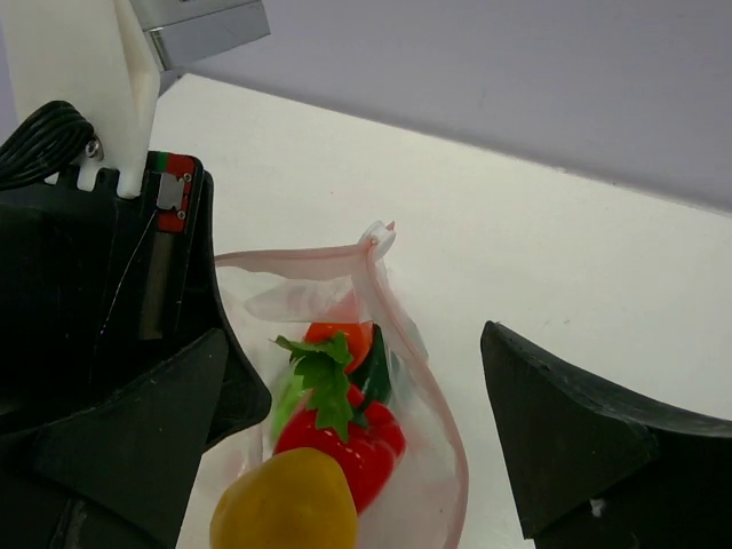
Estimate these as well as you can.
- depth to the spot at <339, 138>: 59.6 cm
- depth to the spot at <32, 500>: 6.4 cm
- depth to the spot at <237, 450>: 38.9 cm
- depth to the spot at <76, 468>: 7.4 cm
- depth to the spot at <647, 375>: 39.1 cm
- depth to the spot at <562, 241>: 47.7 cm
